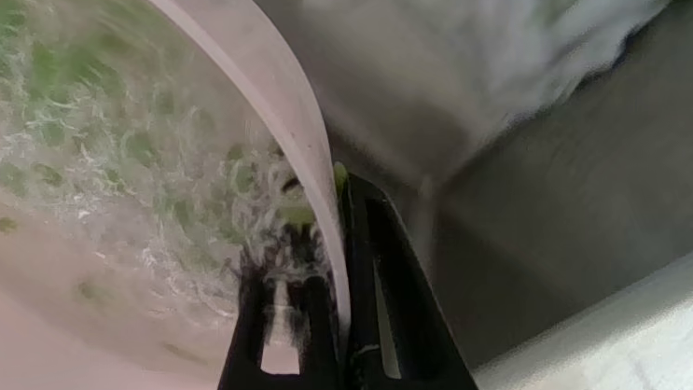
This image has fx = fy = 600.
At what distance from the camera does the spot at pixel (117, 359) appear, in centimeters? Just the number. 16.9
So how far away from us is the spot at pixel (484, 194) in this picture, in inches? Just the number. 17.2
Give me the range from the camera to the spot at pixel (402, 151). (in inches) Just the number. 18.6
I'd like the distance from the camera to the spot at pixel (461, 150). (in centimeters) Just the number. 45.9
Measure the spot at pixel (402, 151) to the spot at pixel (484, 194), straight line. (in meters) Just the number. 0.072
